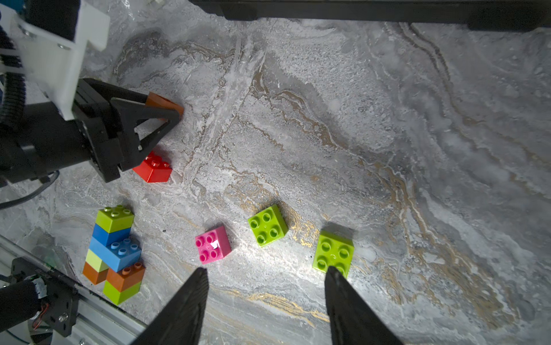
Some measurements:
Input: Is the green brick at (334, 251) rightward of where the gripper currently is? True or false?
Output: True.
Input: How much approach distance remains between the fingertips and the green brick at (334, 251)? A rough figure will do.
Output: Still 7 centimeters.
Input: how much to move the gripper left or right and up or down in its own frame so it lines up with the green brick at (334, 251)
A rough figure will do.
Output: Shift 6 centimeters to the right and 6 centimeters down.
